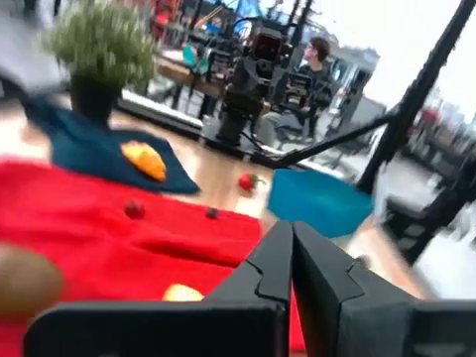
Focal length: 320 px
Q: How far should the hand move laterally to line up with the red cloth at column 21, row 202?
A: left by 0.272 metres
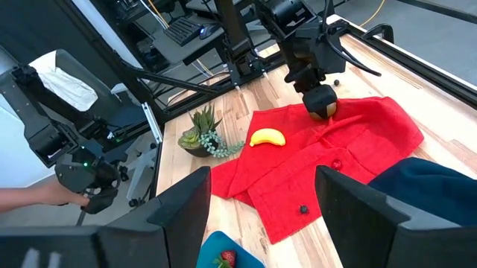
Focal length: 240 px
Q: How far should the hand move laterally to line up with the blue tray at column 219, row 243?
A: left by 0.054 metres
